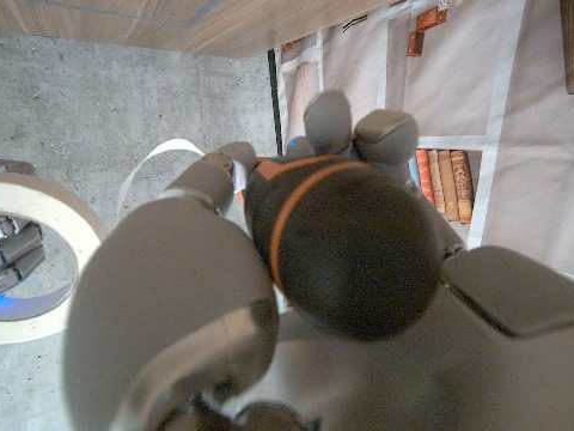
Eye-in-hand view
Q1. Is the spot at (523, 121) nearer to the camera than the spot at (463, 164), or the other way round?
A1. The spot at (523, 121).

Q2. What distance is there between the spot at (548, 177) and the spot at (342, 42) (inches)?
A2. Approximately 17 inches.

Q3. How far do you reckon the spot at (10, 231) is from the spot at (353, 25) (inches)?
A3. Approximately 24 inches.

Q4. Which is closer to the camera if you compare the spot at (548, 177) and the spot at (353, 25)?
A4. The spot at (548, 177).

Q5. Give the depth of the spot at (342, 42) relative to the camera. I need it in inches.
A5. Approximately 23 inches.

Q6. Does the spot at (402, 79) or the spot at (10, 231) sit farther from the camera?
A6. The spot at (402, 79).

